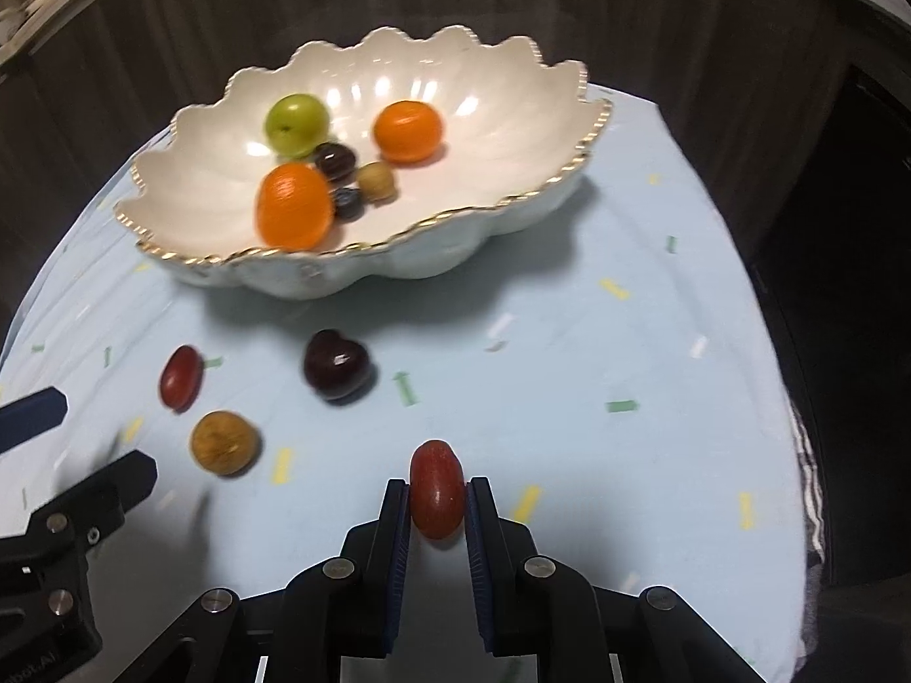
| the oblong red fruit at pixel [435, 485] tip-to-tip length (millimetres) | 31 |
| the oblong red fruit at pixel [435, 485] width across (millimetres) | 16 |
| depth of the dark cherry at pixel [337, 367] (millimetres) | 154 |
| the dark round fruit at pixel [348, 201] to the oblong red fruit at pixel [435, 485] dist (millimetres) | 163 |
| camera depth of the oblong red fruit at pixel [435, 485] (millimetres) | 115 |
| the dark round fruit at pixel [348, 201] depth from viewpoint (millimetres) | 202 |
